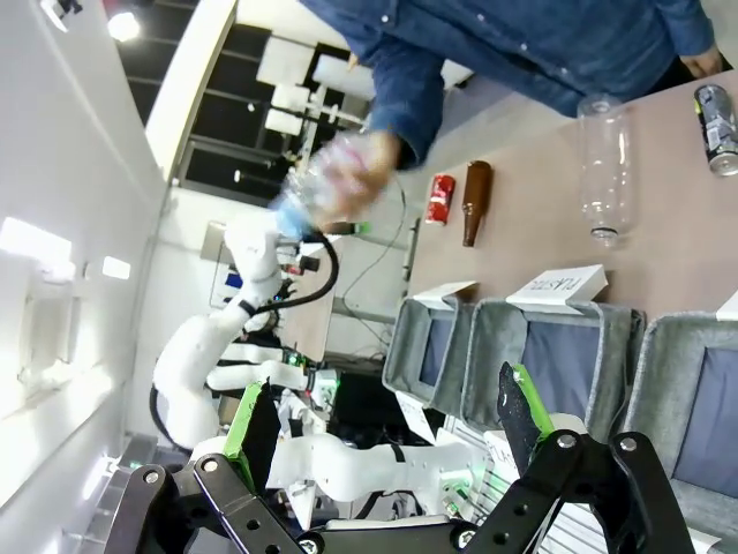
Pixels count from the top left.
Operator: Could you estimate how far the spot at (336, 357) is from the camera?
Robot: about 2.21 m
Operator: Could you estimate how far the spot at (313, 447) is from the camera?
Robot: about 0.90 m
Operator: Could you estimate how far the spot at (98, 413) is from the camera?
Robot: about 3.58 m
